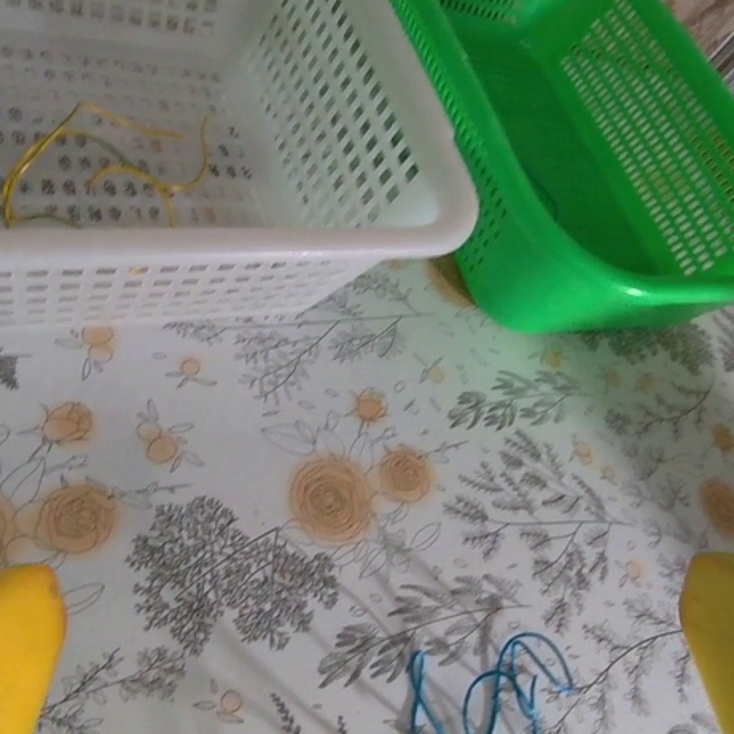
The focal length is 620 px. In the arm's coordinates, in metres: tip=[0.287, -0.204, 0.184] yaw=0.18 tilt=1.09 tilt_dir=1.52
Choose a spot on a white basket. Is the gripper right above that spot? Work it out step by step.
White basket: pixel (338, 175)
Going straight down, the gripper lands at: (184, 699)
Offset right in the picture ≈ 0.034 m
Offset up in the picture ≈ 0.230 m
Picture right, in the arm's axes = (cos(yaw), sin(yaw)) = (cos(0.18), sin(0.18)) = (0.984, 0.179)
Picture up, in the arm's axes = (-sin(yaw), cos(yaw)) = (-0.179, 0.984)
Move = offset right × picture right + offset up × picture up = 0.034 × (0.984, 0.179) + 0.230 × (-0.179, 0.984) = (-0.008, 0.232) m
New position = tip + move = (0.287, -0.204) + (-0.008, 0.232) = (0.279, 0.028) m
Distance to move = √((-0.008)² + 0.232²) = 0.232 m
Lined up (within 0.02 m)? 0.232 ≥ 0.02, so no
